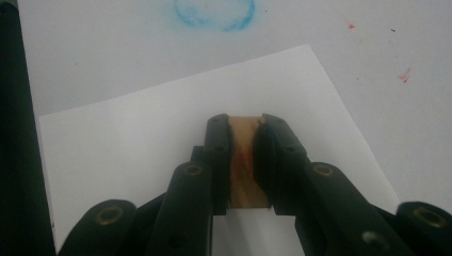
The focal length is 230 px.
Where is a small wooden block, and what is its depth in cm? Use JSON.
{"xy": [246, 160], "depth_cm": 9.1}
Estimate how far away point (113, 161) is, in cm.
10.6
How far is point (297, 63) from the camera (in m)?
0.13
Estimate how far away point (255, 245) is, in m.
0.10
